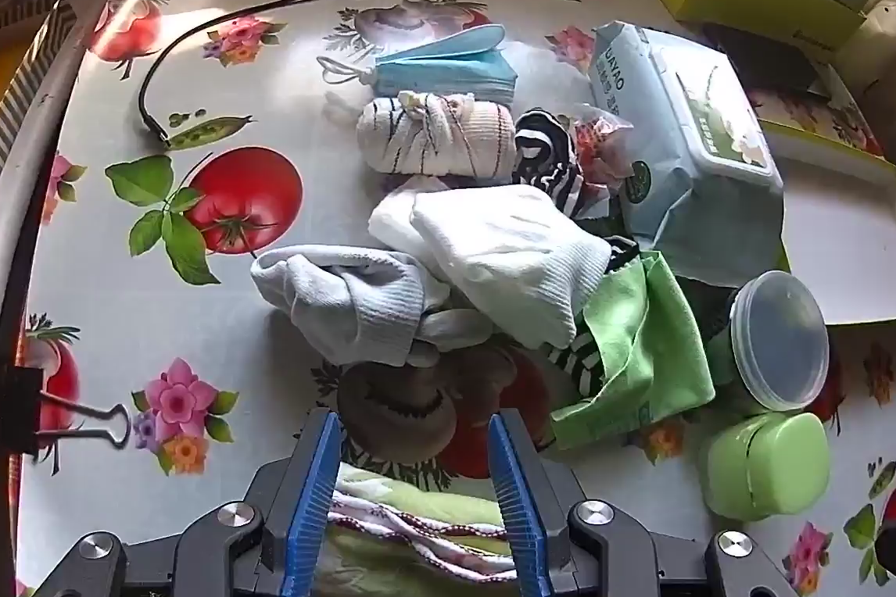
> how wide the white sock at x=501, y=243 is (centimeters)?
Somewhere near 8 cm.
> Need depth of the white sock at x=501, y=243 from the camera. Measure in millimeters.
183 mm.
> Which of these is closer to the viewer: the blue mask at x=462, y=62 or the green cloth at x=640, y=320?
The green cloth is nearer.
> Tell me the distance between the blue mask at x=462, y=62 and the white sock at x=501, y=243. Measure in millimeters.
Around 140 mm, point to point.
